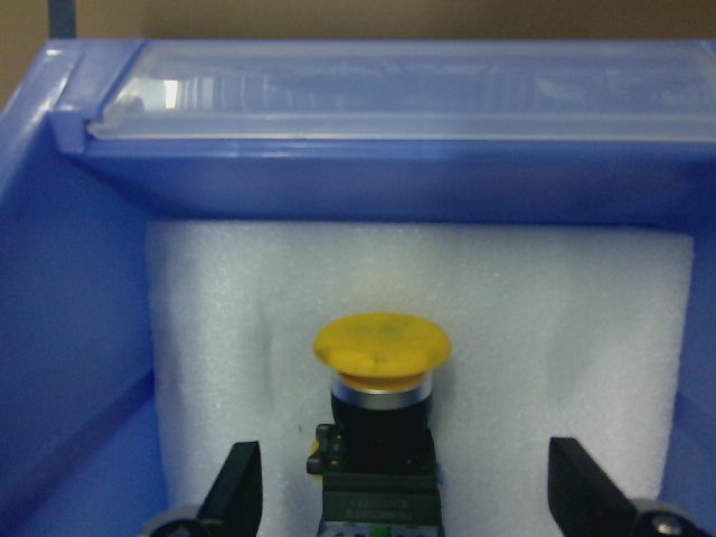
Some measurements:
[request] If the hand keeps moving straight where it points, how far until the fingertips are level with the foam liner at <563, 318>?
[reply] 0.9 centimetres or so.
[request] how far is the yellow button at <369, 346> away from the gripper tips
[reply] Estimated at 4.4 centimetres.
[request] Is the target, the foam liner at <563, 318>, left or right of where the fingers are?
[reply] Right, that's it.
